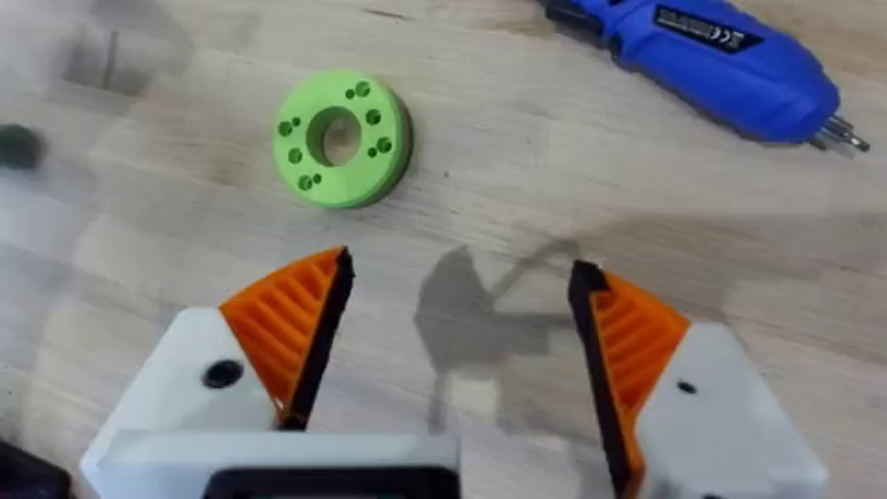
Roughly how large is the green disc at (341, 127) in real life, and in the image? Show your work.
Real span ≈ 8.5 cm
Endpoints: (341, 71), (341, 207)
Span in pixels = 207 - 71 = 136 px
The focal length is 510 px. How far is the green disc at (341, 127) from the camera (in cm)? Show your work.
Depth = focal length * real span / span in pixels = 510 * 8.5 / 136 = 31.9 cm
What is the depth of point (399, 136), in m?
0.307
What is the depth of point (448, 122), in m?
0.318
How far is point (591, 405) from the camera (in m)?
0.293
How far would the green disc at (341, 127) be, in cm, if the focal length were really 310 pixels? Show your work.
Depth = focal length * real span / span in pixels = 310 * 8.5 / 136 = 19.4 cm
